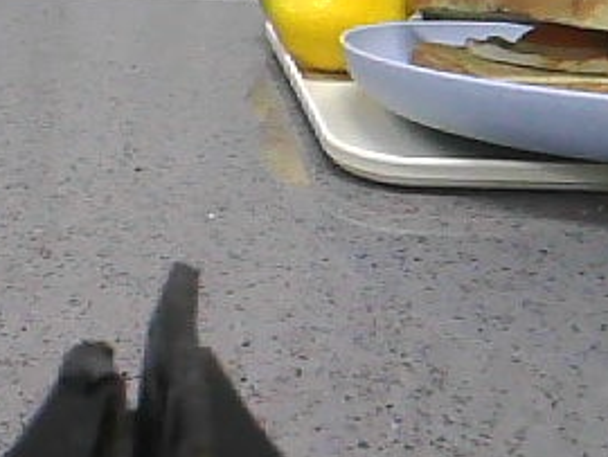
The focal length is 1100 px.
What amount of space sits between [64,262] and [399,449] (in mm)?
136

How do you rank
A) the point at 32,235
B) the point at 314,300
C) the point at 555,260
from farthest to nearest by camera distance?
the point at 555,260 → the point at 32,235 → the point at 314,300

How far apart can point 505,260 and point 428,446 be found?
0.129 metres

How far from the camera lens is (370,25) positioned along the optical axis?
567 millimetres

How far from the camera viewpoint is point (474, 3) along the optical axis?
484mm

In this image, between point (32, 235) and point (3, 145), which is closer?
point (32, 235)

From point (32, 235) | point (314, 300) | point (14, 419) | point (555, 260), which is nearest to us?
point (14, 419)

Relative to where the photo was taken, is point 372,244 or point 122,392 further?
point 372,244

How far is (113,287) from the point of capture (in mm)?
354

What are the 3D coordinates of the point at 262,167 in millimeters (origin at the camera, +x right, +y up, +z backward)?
(-18, 26, -470)

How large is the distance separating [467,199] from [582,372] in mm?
132

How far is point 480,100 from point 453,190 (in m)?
0.050

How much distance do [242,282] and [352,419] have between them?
82mm

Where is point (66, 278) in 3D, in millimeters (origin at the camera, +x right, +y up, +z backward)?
(-77, -16, -356)

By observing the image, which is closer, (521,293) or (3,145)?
(521,293)

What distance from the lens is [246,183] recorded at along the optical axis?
0.449m

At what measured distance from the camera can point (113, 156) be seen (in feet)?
1.529

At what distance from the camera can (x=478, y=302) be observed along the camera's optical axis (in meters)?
0.372

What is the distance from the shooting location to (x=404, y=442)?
0.292m

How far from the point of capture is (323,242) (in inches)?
15.83

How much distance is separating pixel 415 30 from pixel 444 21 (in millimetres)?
15

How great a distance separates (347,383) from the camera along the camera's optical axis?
1.034 ft

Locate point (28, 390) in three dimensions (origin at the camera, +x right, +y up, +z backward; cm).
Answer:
(-7.4, -4.4, -29.4)
